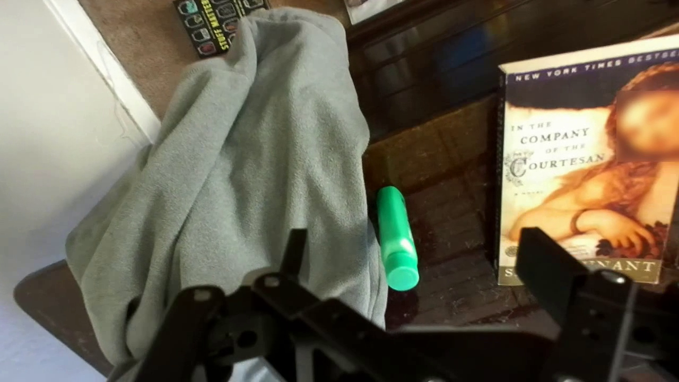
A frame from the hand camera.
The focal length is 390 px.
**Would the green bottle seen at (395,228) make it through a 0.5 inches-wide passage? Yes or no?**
No

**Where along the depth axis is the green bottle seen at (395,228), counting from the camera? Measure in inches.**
It's 11.3 inches away.

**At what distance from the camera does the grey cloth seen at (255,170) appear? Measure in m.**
Estimated at 0.319 meters.

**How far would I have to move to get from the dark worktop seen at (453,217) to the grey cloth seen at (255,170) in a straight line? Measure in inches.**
I get 7.1 inches.

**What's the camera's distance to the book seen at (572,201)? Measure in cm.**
It's 31.3 centimeters away.

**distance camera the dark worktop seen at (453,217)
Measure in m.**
Its depth is about 0.355 meters.

